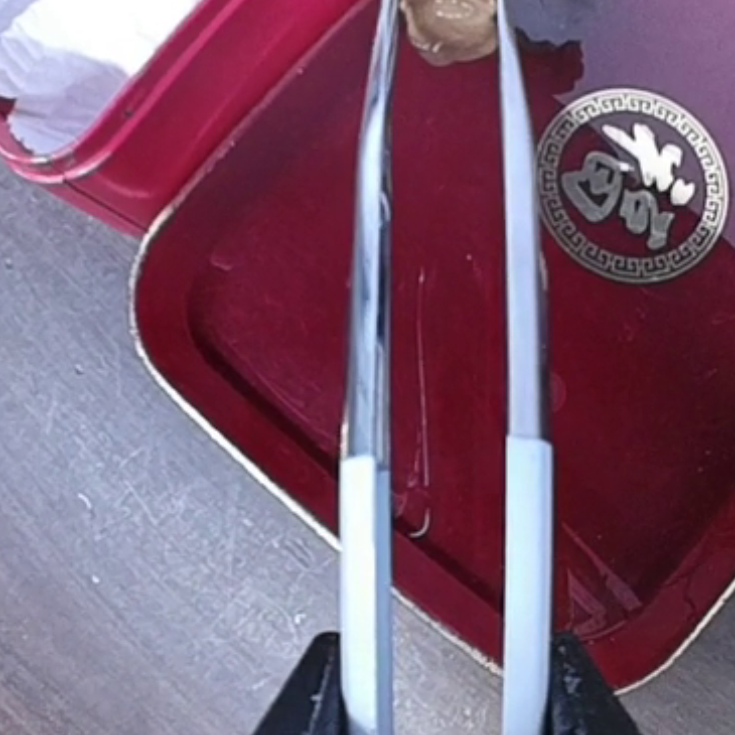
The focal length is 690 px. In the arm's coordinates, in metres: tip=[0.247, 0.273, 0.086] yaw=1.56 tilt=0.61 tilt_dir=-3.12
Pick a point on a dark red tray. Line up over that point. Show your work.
Dark red tray: at (713, 381)
Going straight down, the gripper lands at: (452, 568)
Error right in the picture ~ 0.071 m
Error up in the picture ~ 0.045 m
Picture right, in the arm's axes = (cos(yaw), sin(yaw)) = (cos(1.56), sin(1.56)) = (0.011, 1.000)
Picture up, in the arm's axes = (-sin(yaw), cos(yaw)) = (-1.000, 0.011)
Move = error right * picture right + error up * picture up = 0.071 * (0.011, 1.000) + 0.045 * (-1.000, 0.011) = (-0.044, 0.071) m
Goal = tip + move = (0.247, 0.273) + (-0.044, 0.071) = (0.203, 0.344) m
Distance to move = sqrt((-0.044)**2 + 0.071**2) = 0.084 m
Lined up to begin with (within 0.02 m)? 0.084 >= 0.02, so no
